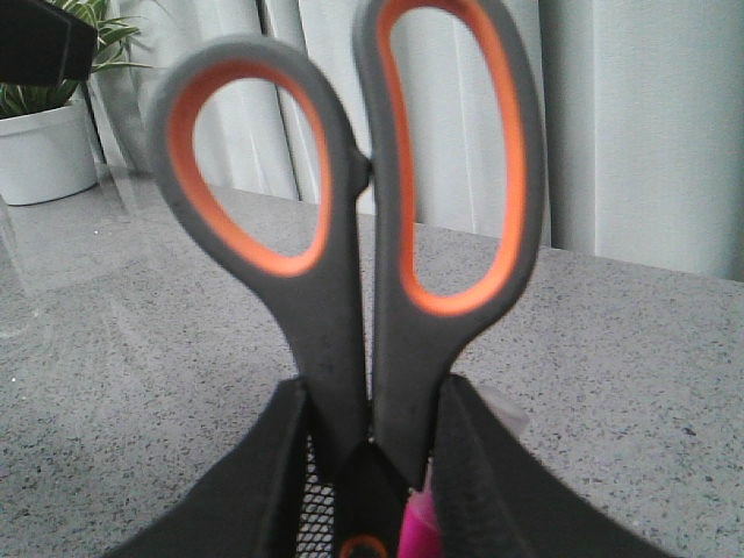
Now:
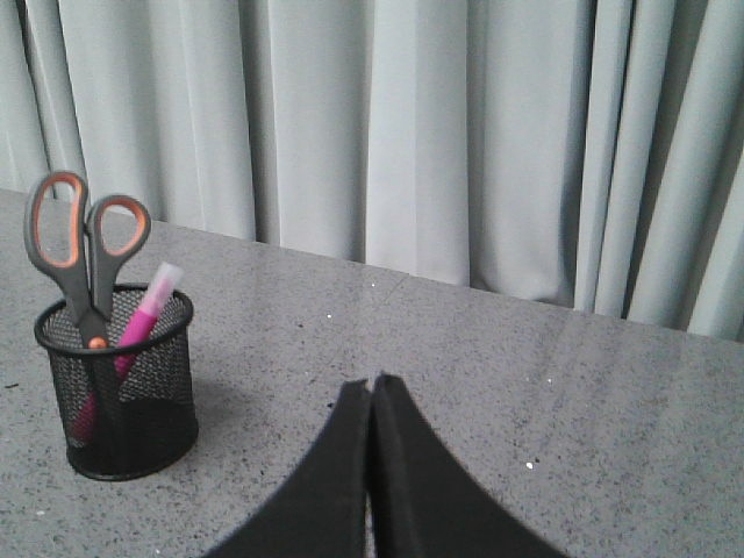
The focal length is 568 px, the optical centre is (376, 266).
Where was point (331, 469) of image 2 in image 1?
on the gripper
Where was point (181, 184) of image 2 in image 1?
[445, 176]
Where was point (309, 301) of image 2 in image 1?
[686, 370]
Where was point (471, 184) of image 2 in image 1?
out of view
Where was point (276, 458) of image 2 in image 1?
out of view
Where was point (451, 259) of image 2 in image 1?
out of view
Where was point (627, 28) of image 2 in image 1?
out of view
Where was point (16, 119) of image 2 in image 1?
[262, 116]
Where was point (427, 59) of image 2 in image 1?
out of view
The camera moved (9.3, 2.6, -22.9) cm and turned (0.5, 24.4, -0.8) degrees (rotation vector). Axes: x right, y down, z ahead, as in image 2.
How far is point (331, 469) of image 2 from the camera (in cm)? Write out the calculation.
Match in image 1: it moves with the camera, so can't triangulate
Depth by eye ~ 7.9 cm
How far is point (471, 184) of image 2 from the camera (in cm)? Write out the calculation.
Match in image 1: out of view, so can't triangulate
Depth by eye ~ 63.8 cm
